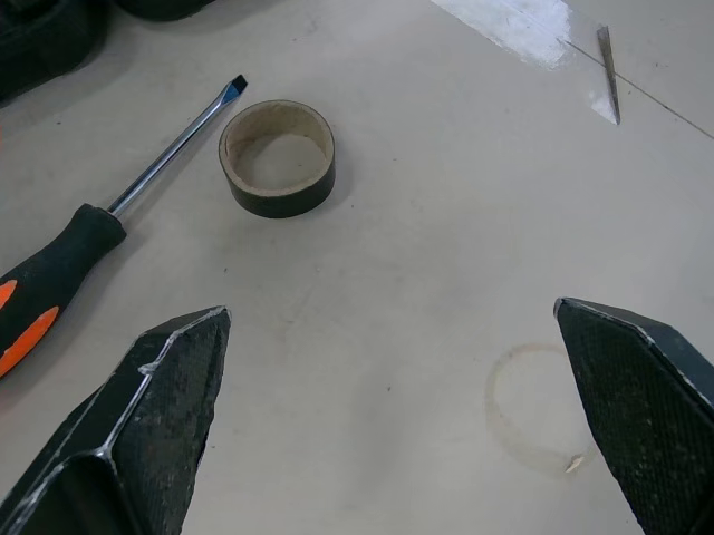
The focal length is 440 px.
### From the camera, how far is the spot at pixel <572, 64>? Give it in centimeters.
23.1

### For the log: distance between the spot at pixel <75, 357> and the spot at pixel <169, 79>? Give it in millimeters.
139

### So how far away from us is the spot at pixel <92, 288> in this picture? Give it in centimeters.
17.6

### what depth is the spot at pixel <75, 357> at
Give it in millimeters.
165

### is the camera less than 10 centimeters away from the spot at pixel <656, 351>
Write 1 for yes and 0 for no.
1

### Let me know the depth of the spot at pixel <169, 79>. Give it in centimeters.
21.9

